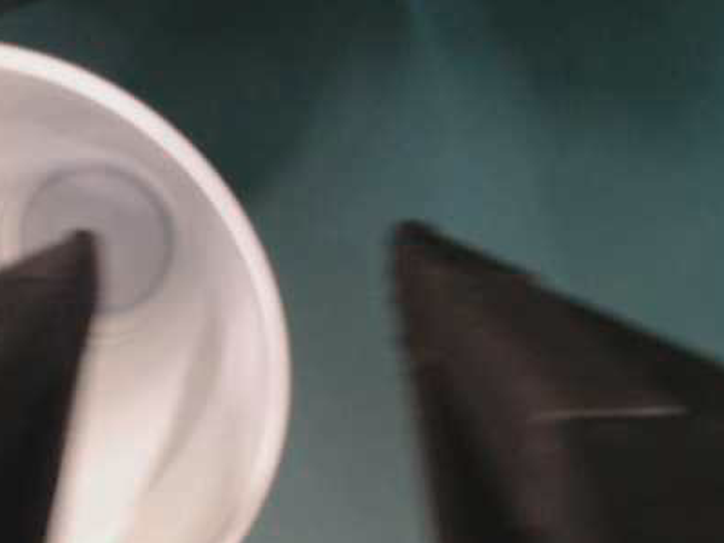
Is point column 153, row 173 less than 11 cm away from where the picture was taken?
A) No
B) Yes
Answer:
A)
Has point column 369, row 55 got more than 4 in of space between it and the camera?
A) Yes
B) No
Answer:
A)
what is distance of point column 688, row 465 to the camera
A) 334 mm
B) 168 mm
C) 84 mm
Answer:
C)
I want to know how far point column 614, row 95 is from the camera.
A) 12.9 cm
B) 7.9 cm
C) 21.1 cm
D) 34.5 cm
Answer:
C)
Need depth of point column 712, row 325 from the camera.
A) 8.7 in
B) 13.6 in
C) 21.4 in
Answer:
A)
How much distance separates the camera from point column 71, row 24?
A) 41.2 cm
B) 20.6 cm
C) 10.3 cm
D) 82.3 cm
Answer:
B)
